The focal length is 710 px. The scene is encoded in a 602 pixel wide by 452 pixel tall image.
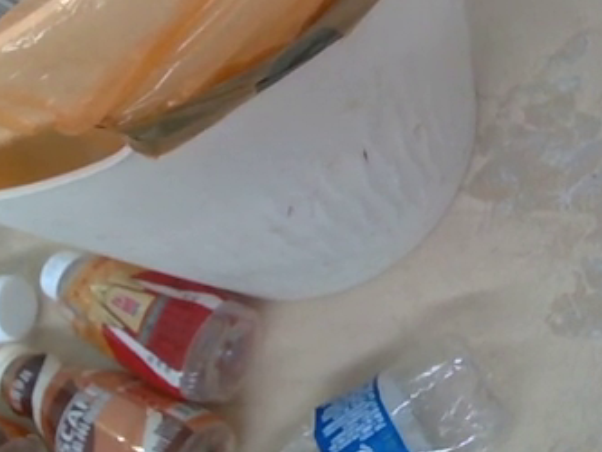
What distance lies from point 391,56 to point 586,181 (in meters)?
0.204

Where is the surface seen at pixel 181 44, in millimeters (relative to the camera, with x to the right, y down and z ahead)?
(-24, -37, 144)

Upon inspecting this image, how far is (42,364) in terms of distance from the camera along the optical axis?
0.428 m

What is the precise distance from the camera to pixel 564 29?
40.5 centimetres

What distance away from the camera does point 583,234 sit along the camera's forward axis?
37.2cm

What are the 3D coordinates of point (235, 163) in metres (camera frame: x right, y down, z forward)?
(-0.019, -0.019, 0.210)

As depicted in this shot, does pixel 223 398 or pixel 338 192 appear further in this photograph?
pixel 223 398

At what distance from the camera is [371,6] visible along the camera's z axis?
0.187 meters

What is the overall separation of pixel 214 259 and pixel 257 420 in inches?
5.85

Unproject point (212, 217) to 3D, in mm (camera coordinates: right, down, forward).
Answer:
(-30, -3, 242)

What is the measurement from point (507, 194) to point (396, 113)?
163mm

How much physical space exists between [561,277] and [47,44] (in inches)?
12.10

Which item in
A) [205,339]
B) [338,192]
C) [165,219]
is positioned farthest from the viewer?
[205,339]

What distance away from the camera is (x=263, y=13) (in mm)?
152

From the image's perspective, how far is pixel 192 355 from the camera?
1.208ft

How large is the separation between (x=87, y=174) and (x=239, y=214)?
7.0cm

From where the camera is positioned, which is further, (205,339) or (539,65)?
(539,65)

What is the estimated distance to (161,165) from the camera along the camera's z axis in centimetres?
19.3

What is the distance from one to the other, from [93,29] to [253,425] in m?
0.311

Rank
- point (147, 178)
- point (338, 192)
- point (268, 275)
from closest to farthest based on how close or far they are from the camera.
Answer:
point (147, 178) < point (338, 192) < point (268, 275)

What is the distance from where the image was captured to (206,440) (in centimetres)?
37.0

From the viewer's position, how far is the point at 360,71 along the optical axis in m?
0.210

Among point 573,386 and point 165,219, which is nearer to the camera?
point 165,219
